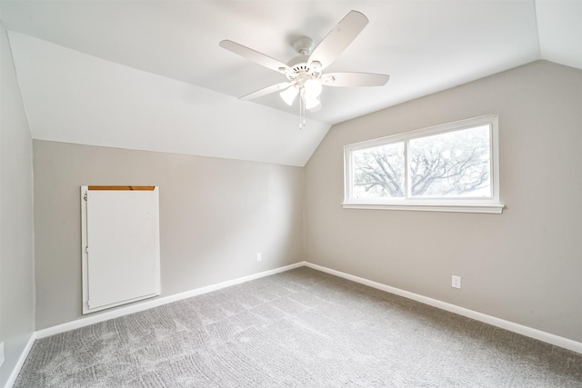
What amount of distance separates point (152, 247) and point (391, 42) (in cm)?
303

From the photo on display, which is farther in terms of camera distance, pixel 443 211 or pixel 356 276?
pixel 356 276

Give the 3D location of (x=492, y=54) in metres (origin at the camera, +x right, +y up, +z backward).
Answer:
(1.59, 1.11, -1.93)

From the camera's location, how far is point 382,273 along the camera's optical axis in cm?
320

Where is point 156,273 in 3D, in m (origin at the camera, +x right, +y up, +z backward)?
(-1.53, -0.91, -2.79)

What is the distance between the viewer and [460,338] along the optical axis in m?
2.09

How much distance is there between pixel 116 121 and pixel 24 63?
0.69 metres

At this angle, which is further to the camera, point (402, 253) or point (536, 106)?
point (402, 253)

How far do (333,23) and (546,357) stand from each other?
112 inches

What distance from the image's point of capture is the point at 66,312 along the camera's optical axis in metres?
2.30

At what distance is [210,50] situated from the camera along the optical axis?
1.83 m

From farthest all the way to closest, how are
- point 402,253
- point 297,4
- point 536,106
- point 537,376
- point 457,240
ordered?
1. point 402,253
2. point 457,240
3. point 536,106
4. point 537,376
5. point 297,4

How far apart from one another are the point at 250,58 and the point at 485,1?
54.3 inches

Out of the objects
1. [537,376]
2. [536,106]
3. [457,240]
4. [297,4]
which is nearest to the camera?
[297,4]

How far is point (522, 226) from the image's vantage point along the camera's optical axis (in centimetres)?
214

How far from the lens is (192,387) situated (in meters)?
1.59

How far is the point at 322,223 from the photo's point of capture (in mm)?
4039

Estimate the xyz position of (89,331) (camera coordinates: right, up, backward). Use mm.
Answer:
(-1876, -1279, -2273)

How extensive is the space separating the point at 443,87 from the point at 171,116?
2.87 metres

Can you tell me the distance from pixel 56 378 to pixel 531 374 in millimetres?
3257

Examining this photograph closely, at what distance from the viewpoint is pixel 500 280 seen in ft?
7.40

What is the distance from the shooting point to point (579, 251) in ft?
6.20

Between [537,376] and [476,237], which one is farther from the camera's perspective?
[476,237]
